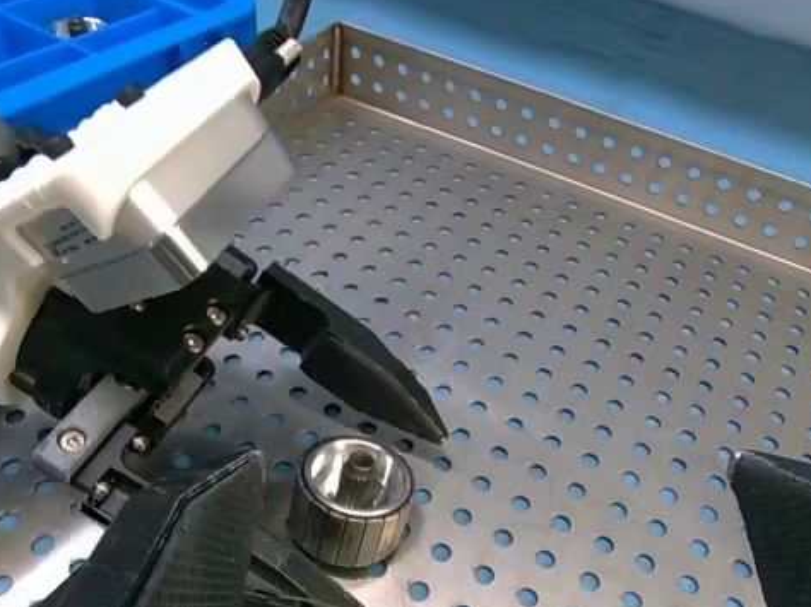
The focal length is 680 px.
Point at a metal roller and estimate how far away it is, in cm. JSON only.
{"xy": [355, 484], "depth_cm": 19.6}
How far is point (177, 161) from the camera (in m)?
0.117
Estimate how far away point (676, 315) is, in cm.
29.9
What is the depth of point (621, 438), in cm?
25.2
